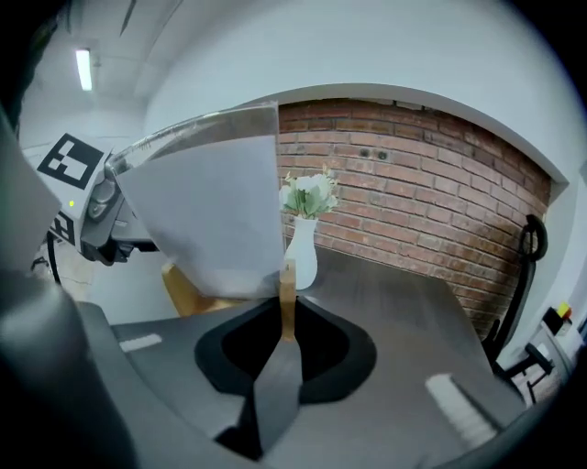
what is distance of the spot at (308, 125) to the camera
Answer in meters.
0.552 meters.
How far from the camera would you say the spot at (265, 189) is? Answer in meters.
0.073 meters.
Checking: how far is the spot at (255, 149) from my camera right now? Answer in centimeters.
6.1 centimeters.
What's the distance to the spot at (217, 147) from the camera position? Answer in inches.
2.4 inches.
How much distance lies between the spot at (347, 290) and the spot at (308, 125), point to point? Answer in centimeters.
69.4 centimeters.
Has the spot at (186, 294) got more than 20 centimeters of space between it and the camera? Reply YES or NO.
NO.
